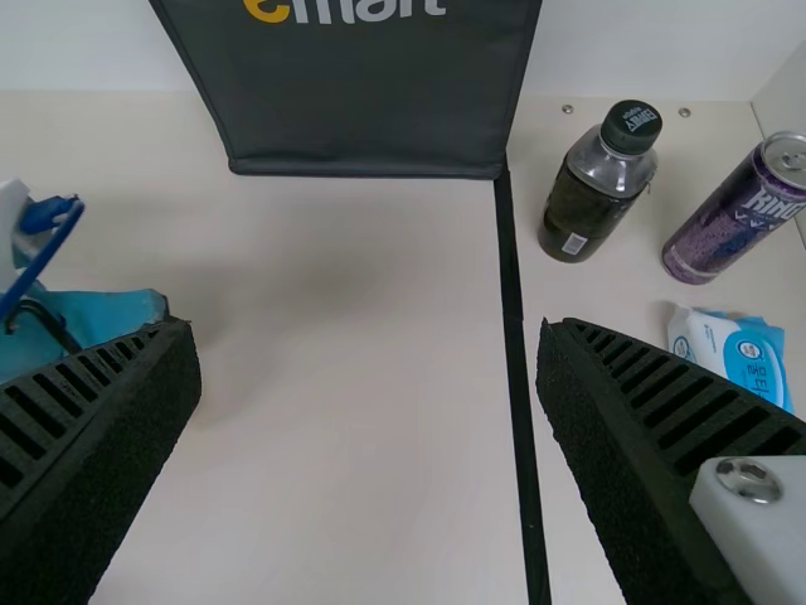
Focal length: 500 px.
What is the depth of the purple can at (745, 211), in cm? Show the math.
Physical size ≈ 5.5 cm
Edge pixels: (719, 186), (768, 234)
Size in the image = √((768 − 719)² + (234 − 186)²) = 69 px
Distance from the camera = focal length × physical size ÷ size in the image = 500 × 5.5 ÷ 69 = 39.9 cm
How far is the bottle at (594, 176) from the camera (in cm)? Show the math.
Physical size ≈ 6.7 cm
Edge pixels: (567, 155), (631, 204)
Size in the image = √((631 − 567)² + (204 − 155)²) = 81 px
Distance from the camera = focal length × physical size ÷ size in the image = 500 × 6.7 ÷ 81 = 41.4 cm
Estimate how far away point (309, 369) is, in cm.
45.3
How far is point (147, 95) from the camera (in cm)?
59.5
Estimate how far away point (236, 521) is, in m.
0.397
